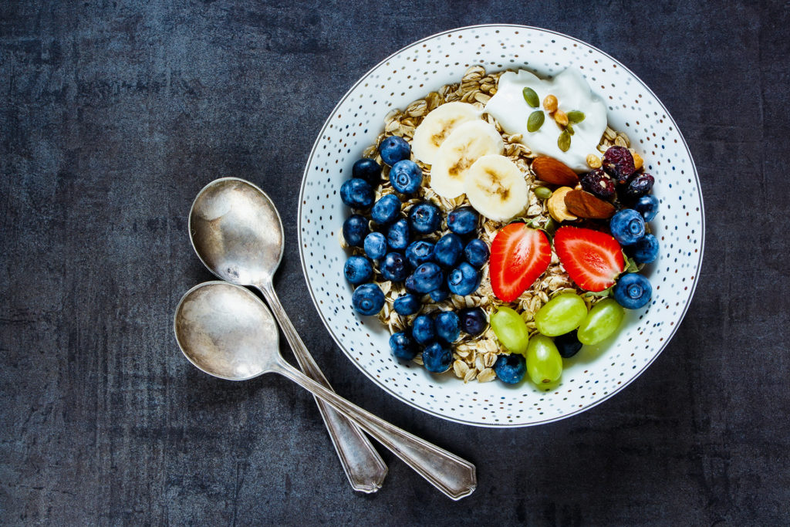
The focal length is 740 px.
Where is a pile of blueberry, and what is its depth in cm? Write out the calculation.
Pixel: (412, 255)
Edges: (380, 145), (451, 362)
Span in pixels = sqrt((451 - 380)**2 + (362 - 145)**2) = 228 px
Physical span ~ 11.7 cm
Depth = focal length * physical span / span in pixels = 740 * 11.7 / 228 = 38.0 cm
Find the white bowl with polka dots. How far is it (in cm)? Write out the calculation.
Pixel: (624, 117)
Edges: (336, 107), (665, 341)
Span in pixels = sqrt((665 - 336)**2 + (341 - 107)**2) = 404 px
Physical span ~ 20.9 cm
Depth = focal length * physical span / span in pixels = 740 * 20.9 / 404 = 38.3 cm
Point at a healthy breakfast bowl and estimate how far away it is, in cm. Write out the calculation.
Pixel: (511, 211)
Edges: (315, 145), (687, 306)
Span in pixels = sqrt((687 - 315)**2 + (306 - 145)**2) = 405 px
Physical span ~ 21.1 cm
Depth = focal length * physical span / span in pixels = 740 * 21.1 / 405 = 38.6 cm
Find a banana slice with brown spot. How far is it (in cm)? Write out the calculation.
Pixel: (462, 156)
Edges: (433, 190), (489, 124)
Span in pixels = sqrt((489 - 433)**2 + (190 - 124)**2) = 87 px
Physical span ~ 4.5 cm
Depth = focal length * physical span / span in pixels = 740 * 4.5 / 87 = 38.3 cm
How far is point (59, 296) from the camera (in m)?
0.44
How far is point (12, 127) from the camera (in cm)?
43.9
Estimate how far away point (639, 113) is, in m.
0.38
